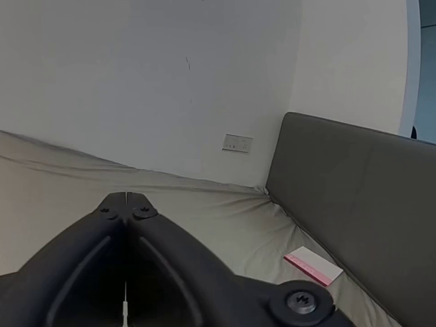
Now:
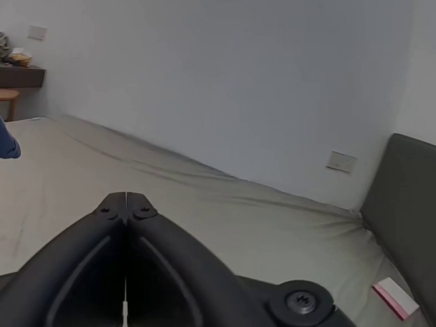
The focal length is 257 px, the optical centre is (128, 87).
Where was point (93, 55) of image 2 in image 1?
out of view
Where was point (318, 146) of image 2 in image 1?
[212, 130]
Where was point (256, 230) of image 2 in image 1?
hidden
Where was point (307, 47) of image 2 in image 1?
[191, 38]
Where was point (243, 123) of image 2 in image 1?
[134, 115]
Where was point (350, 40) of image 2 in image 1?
[236, 29]
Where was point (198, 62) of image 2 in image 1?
[85, 59]
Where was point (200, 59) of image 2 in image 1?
[87, 57]
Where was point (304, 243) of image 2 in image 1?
[203, 223]
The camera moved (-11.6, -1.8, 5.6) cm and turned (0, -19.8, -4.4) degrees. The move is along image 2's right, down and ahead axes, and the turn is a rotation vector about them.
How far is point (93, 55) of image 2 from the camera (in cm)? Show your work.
Match in image 1: out of view, so can't triangulate
Estimated depth ≈ 168.1 cm
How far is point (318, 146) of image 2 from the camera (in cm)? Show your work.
Match in image 1: (212, 130)
Lens distortion: too large to triangulate
Estimated depth ≈ 112.9 cm
